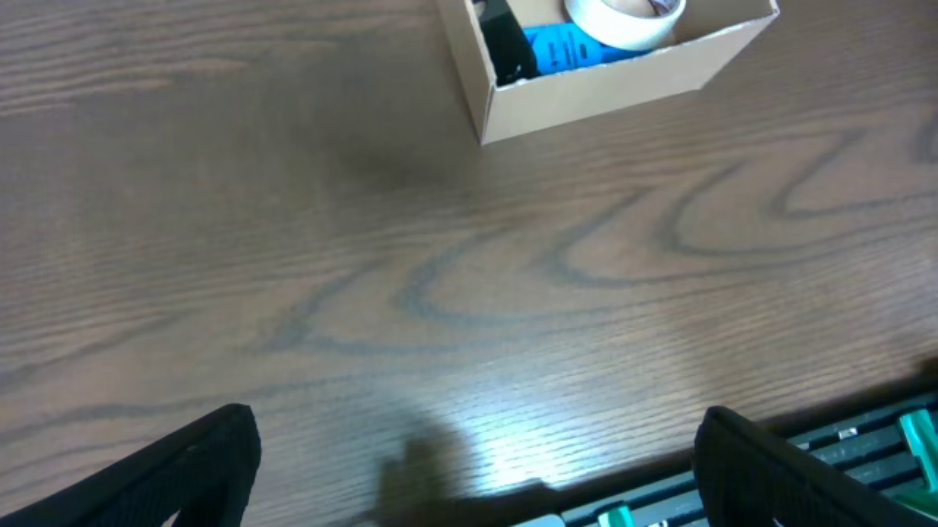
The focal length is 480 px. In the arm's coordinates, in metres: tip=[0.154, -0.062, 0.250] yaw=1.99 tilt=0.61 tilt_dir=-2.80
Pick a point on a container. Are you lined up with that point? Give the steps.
Container: pixel (616, 88)
Going straight down, the gripper lands at: (450, 361)
Error right in the picture ≈ 0.109 m
Error up in the picture ≈ 0.189 m
Picture right, in the arm's axes = (cos(yaw), sin(yaw)) = (cos(1.99), sin(1.99)) = (-0.407, 0.913)
Picture up, in the arm's axes = (-sin(yaw), cos(yaw)) = (-0.913, -0.407)
Move = error right × picture right + error up × picture up = 0.109 × (-0.407, 0.913) + 0.189 × (-0.913, -0.407) = (-0.217, 0.023) m
Target = tip + move = (0.154, -0.062) + (-0.217, 0.023) = (-0.063, -0.039) m
Distance to move = √((-0.217)² + 0.023²) = 0.218 m
Lined up (within 0.02 m)? 0.218 ≥ 0.02, so no
